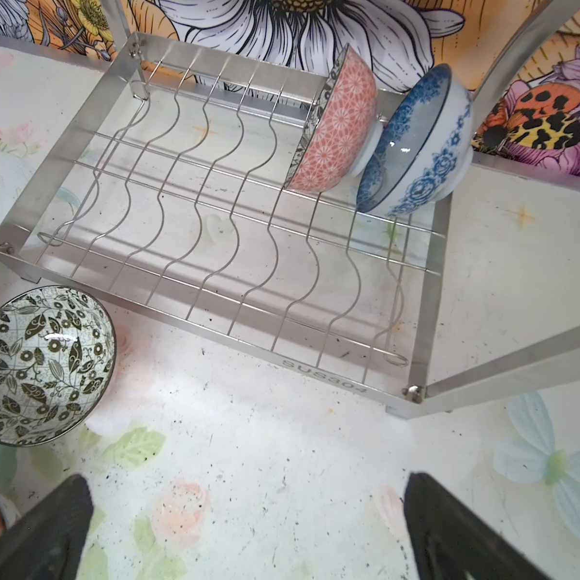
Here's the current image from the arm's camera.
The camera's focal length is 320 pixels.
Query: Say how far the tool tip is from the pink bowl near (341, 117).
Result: approximately 0.250 meters
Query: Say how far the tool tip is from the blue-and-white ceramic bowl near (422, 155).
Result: approximately 0.243 meters
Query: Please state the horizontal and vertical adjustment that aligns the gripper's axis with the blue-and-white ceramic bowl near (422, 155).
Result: right 0.130 meters; up 0.073 meters
